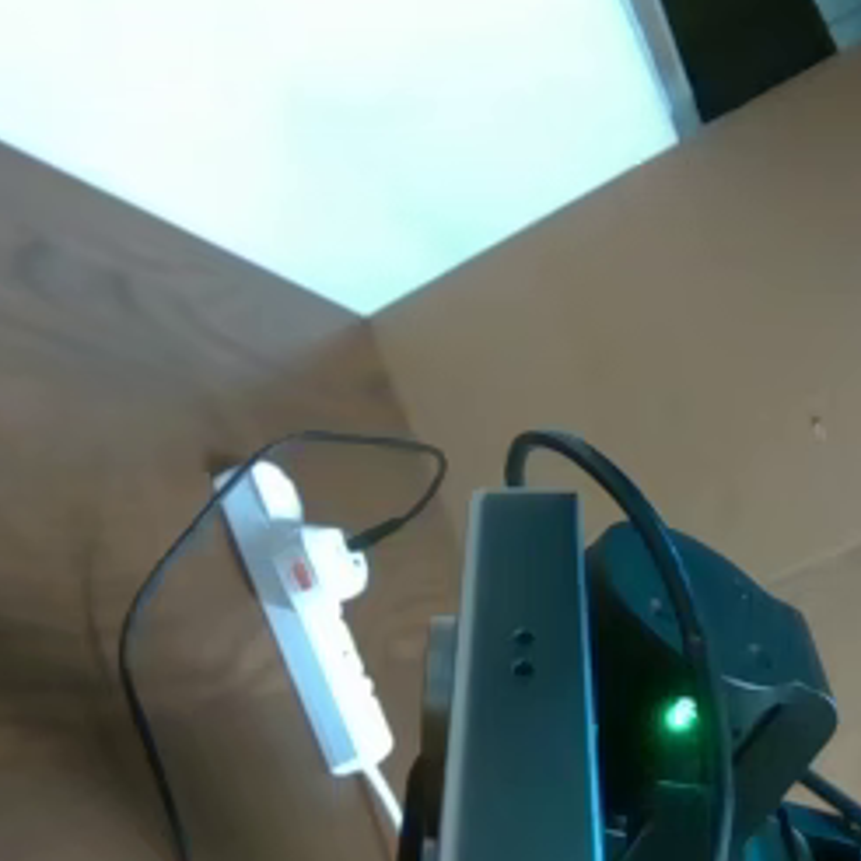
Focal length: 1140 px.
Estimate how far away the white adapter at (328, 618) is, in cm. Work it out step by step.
True span ≈ 20.3 cm
Endpoints: (263, 462), (384, 753)
Span in pixels = sqrt((384 - 263)^2 + (753 - 462)^2) = 315 px
Depth = focal length * true span / span in pixels = 1140 * 20.3 / 315 = 73.5 cm
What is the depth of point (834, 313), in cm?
101.0
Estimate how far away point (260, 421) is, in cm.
83.1
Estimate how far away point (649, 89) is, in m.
0.937
